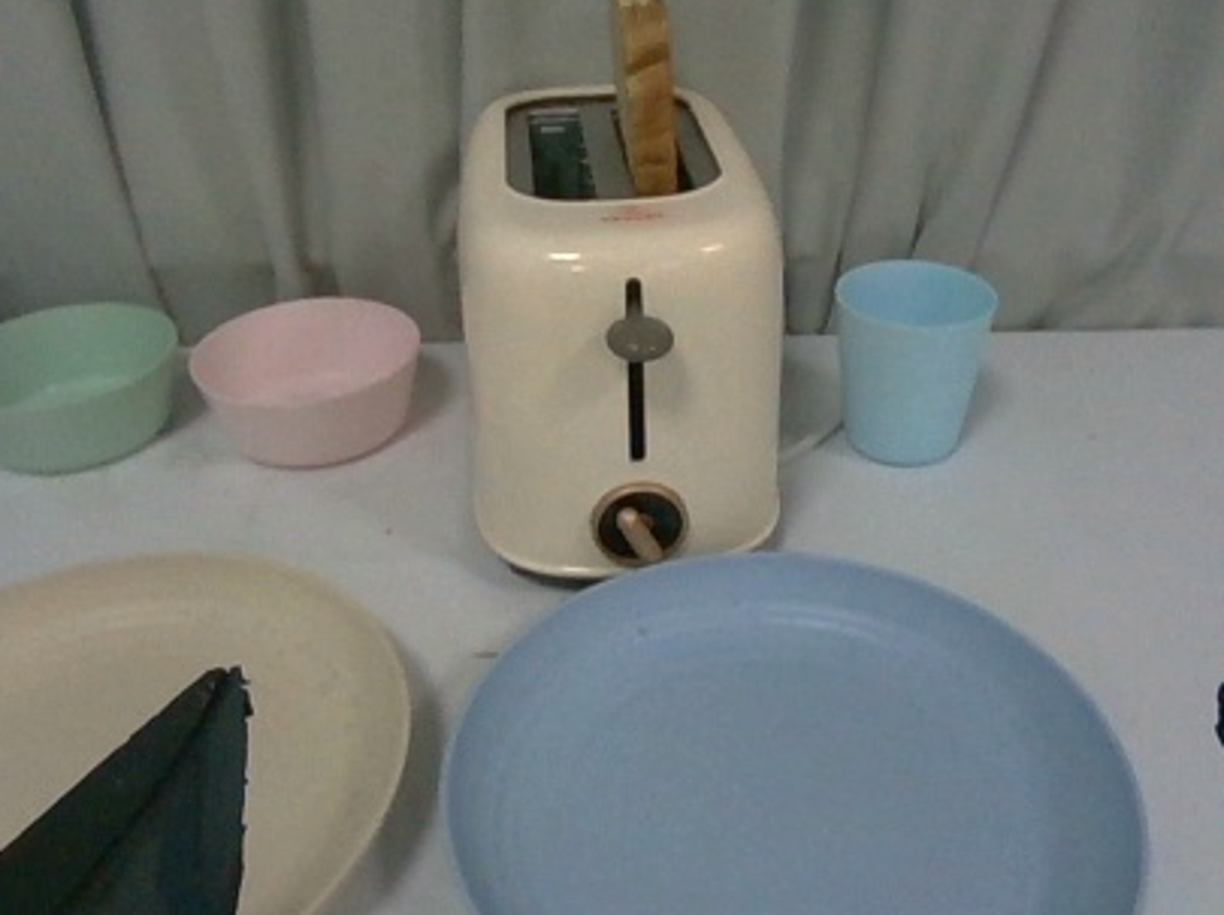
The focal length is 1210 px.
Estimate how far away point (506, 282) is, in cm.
46.0
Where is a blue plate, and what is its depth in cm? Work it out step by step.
Location: (793, 813)
Endpoints: (451, 828), (1143, 828)
Size in the image = 1143 - 451 = 692 px
Physical size ≈ 21.9 cm
Depth = focal length × physical size / size in the image = 1210 × 21.9 / 692 = 38.3 cm
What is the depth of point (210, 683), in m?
0.092
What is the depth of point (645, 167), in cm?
50.9
